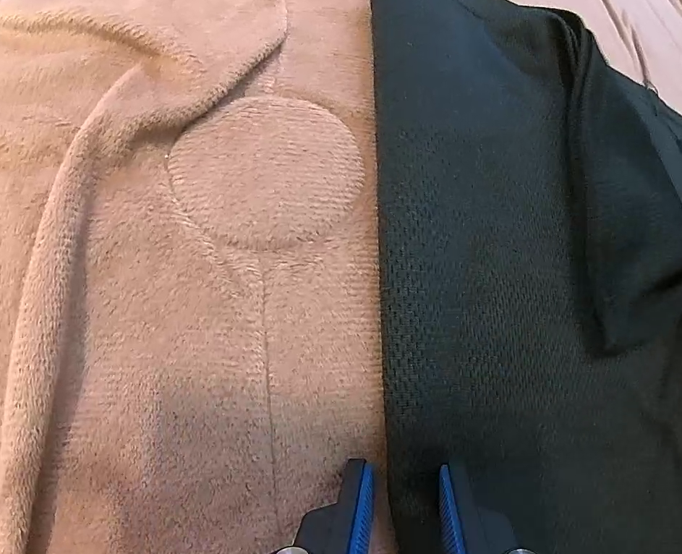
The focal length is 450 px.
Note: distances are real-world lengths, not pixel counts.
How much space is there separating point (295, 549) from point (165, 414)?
48 millimetres

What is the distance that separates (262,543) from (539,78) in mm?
215

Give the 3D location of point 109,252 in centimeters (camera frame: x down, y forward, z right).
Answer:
(-0.9, 10.9, -6.3)

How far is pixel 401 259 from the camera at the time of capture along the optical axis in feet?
0.412

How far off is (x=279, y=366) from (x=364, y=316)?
0.092ft

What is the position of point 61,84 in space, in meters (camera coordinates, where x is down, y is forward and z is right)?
(-0.067, 0.115, -0.093)

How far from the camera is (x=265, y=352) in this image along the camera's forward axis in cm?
11.3

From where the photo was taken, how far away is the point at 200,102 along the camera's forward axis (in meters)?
0.127

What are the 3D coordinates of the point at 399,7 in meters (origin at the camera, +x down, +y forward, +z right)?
(-0.114, 0.161, 0.020)

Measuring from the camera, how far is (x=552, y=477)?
0.398 feet

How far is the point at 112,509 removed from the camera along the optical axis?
8.9cm

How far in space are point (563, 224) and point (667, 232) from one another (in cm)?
6.9

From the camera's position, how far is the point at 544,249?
0.475ft

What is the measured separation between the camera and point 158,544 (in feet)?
0.294

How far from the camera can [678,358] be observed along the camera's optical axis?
0.532 ft

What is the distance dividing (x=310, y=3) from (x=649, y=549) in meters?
0.271

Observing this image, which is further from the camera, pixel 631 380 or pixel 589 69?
pixel 589 69

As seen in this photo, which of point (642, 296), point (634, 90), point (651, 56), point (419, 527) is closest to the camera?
point (419, 527)

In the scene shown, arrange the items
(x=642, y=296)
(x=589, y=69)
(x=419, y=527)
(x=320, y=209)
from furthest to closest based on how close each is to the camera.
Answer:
1. (x=589, y=69)
2. (x=642, y=296)
3. (x=320, y=209)
4. (x=419, y=527)

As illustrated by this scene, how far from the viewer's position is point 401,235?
0.420 feet

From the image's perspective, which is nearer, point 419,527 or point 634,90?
point 419,527

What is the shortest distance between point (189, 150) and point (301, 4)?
87 mm

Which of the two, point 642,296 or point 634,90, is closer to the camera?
point 642,296
